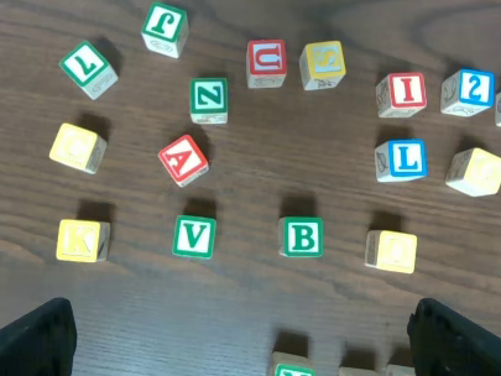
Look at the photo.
If the screen darkens row by row starting at the bottom, which of the small wooden cube at (166, 27) or the red-lettered cube at (182, 157) goes dark first?
=> the red-lettered cube
If the yellow cube at (78, 147) is towed to the left on screen, is it being pulled toward the small wooden cube at (166, 27)?
=> no
Which one, the small wooden cube at (166, 27) or the yellow cube at (78, 147), is not the rightmost of the two?
=> the yellow cube
Which of the small wooden cube at (166, 27) or the yellow cube at (78, 147) sits with a smaller gap to the image's upper border?
=> the small wooden cube
